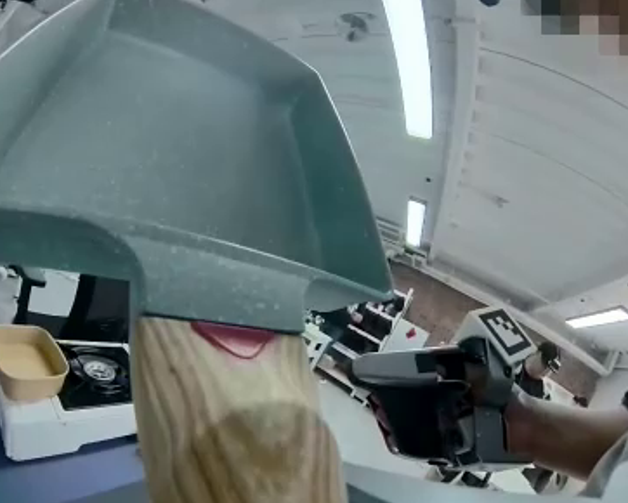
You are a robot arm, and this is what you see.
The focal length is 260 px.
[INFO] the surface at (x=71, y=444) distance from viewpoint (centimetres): 22.4
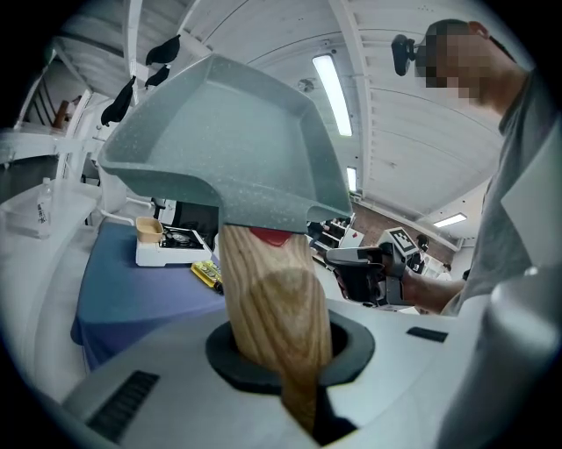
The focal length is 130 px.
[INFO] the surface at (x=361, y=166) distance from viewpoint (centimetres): 271.0
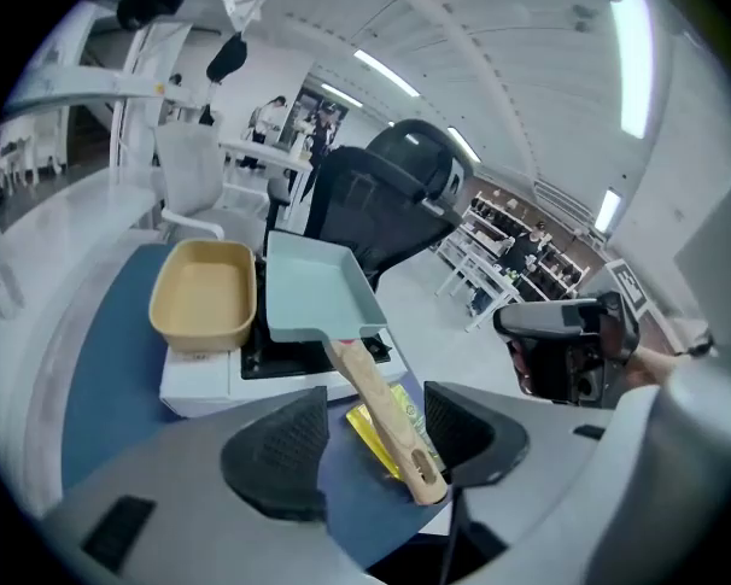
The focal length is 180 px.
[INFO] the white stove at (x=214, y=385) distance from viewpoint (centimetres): 14.8
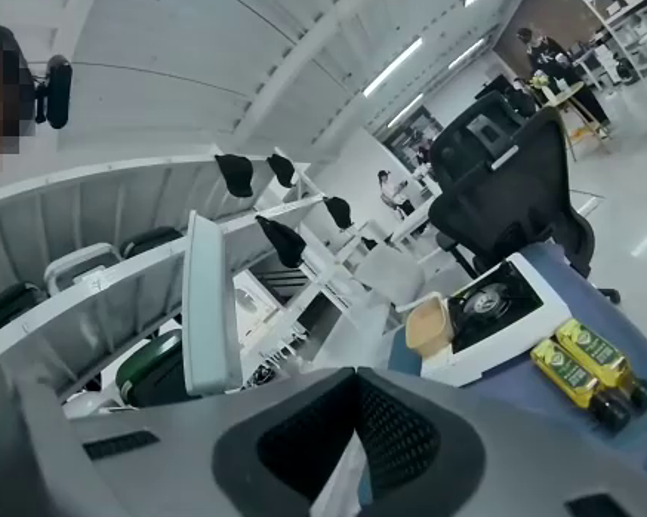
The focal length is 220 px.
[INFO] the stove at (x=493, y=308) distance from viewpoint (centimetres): 40.1
